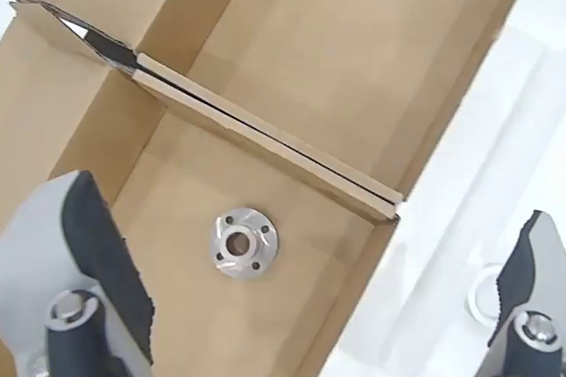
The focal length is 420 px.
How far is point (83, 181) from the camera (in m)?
0.11
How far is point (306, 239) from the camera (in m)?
0.33
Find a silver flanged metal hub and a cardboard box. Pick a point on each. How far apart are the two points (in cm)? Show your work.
Silver flanged metal hub: pixel (244, 238), depth ≈ 33.1 cm
Cardboard box: pixel (295, 85), depth ≈ 34.6 cm
Offset in the image plane ≈ 13.1 cm
Depth offset = 34.6 − 33.1 = 1.5 cm
Distance = √(offset in the image plane² + depth offset²) = √(13.1² + 1.5²) = 13.2 cm
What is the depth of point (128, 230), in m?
0.35
